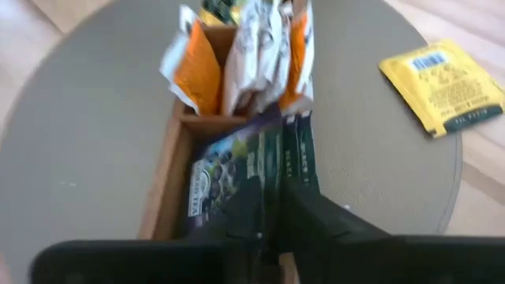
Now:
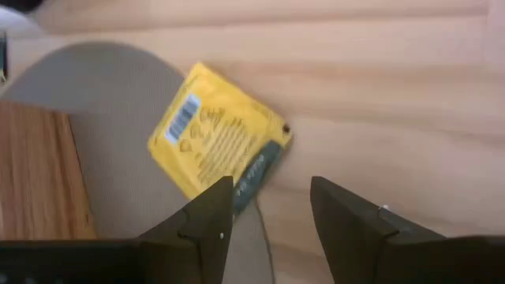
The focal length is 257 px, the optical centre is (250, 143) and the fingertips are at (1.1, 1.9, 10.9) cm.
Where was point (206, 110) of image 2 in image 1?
[451, 66]
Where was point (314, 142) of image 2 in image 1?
out of view
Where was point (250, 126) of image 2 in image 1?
[485, 90]
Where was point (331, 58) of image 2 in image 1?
out of view
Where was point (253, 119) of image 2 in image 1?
[489, 88]
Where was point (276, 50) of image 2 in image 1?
out of view
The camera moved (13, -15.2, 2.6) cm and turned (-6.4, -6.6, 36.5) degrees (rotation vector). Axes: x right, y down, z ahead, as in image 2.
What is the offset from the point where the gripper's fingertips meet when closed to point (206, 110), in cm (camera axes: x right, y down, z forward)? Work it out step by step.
In image 1: (451, 66)
Lens distortion: small
Without the rotation = (451, 66) rotated by (6.4, 6.6, -36.5) degrees = (405, -108)
Shift in y = -108 − 110 = -218 px
Pixels from centre = -108 − 143 = -251 px
Depth = (focal length × move down − pixels from centre × move ahead) ÷ shift = (257 × (-15.2) − (-251) × 2.6) ÷ (-218) = (-3906.4 − (-652.6)) ÷ (-218) = -3253.8 ÷ (-218) = 14.9 cm
Right of the camera = (x − centre x) × depth ÷ focal length = (206 − 250) × 14.9 ÷ 257 = -2.6 cm
Down from the camera = (y − centre y) × depth ÷ focal length = (110 − 143) × 14.9 ÷ 257 = -1.9 cm
From the fingertips = (right, down, depth) − fingertips = (-2.6, -1.9, 14.9) − (1.1, 1.9, 10.9) = (-3.7, -3.8, 4.0) cm
Between the fingers? no
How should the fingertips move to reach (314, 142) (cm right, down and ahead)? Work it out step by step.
In image 1: out of view, so can't triangulate
Depth ≈ 12.5 cm
Right of the camera = (x − centre x) × depth ÷ focal length = (314 − 250) × 12.5 ÷ 257 = 3.1 cm
Down from the camera = (y − centre y) × depth ÷ focal length = (142 − 143) × 12.5 ÷ 257 = 0.0 cm
From the fingertips = (right, down, depth) − fingertips = (3.1, 0.0, 12.5) − (1.1, 1.9, 10.9) = (2.0, -1.9, 1.6) cm
Between the fingers? no
